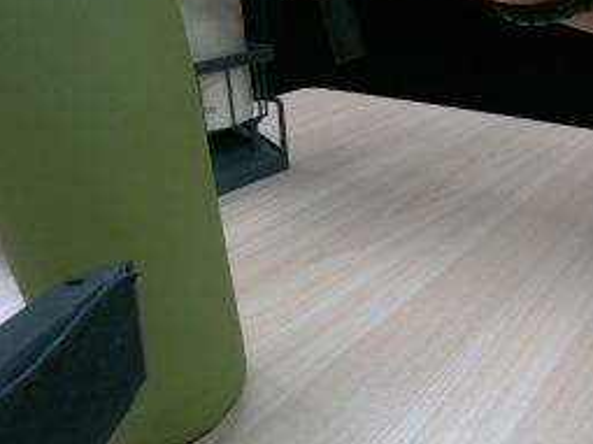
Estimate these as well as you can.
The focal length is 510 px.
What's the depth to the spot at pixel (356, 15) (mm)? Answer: 360 mm
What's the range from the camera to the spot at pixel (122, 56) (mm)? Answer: 137 mm
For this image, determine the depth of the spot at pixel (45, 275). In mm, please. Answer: 157 mm
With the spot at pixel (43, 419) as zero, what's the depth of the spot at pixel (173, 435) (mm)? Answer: 120 mm
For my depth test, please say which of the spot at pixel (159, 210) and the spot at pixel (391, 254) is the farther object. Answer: the spot at pixel (391, 254)
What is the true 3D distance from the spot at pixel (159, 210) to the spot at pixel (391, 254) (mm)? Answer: 185 mm
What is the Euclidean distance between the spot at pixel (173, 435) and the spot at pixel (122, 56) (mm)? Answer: 132 mm
